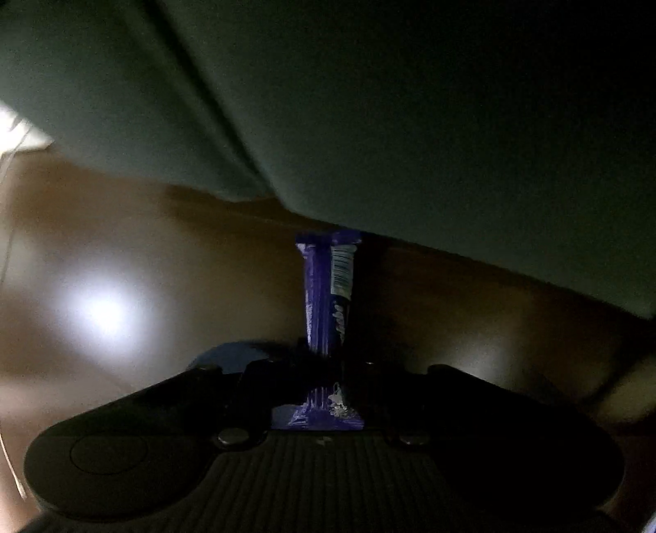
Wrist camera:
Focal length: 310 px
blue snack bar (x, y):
328,295
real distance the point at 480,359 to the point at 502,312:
2.9 cm
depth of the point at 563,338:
14.3 cm
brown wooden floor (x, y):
123,267
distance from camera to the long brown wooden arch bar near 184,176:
long brown wooden arch bar not found
